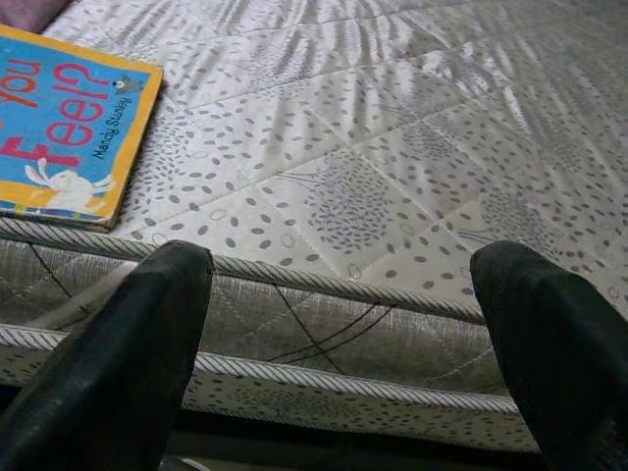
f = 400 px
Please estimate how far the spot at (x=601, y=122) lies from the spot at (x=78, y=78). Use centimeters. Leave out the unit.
57
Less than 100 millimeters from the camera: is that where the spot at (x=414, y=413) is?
no
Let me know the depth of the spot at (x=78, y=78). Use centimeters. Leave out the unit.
30
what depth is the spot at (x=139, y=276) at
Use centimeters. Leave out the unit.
7
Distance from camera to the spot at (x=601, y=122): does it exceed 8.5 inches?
yes
